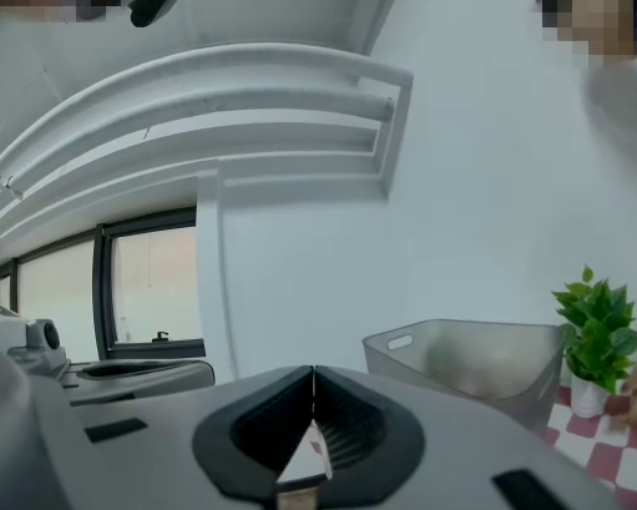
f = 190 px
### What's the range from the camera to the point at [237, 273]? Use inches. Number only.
30

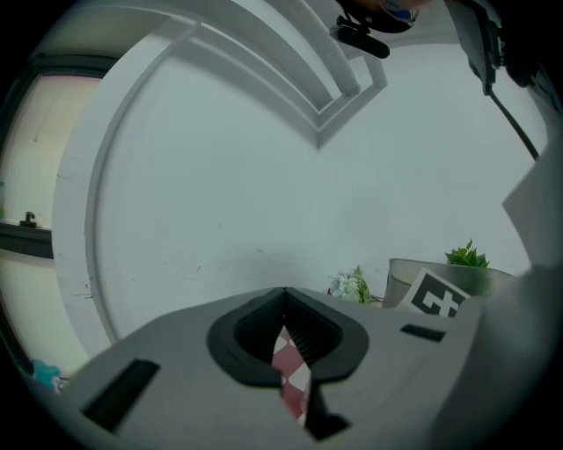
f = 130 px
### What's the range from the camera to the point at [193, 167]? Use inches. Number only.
12

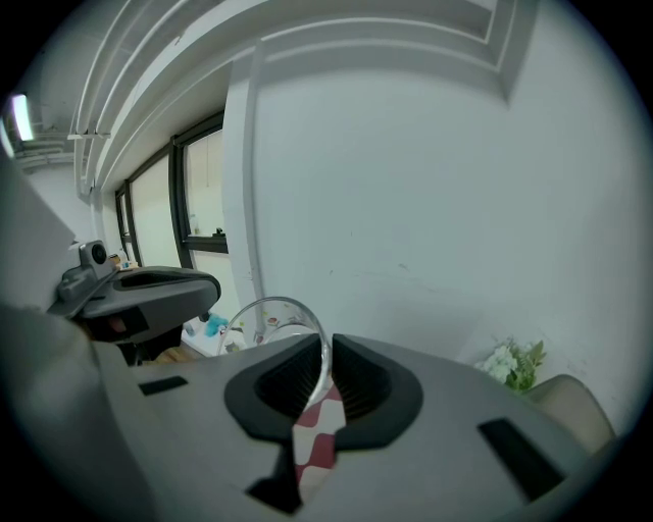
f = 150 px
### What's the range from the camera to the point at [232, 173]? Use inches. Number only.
16

